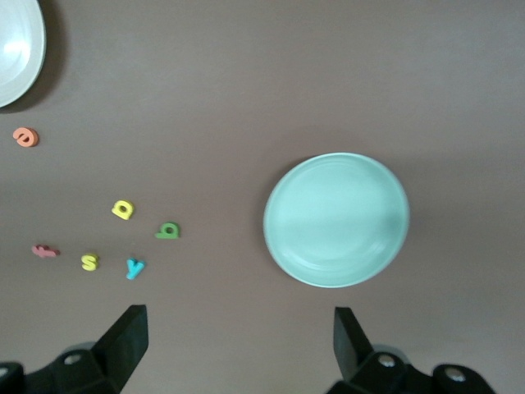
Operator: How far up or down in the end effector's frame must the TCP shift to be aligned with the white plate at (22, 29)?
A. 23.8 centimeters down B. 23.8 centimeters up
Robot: B
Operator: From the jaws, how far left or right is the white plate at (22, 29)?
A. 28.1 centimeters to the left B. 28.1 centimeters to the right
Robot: A
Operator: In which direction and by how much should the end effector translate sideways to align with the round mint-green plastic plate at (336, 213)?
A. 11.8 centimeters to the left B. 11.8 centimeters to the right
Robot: B
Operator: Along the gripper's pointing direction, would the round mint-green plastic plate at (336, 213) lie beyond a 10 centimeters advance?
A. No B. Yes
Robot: B
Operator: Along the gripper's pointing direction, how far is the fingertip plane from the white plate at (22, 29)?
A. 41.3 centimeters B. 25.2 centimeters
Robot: B
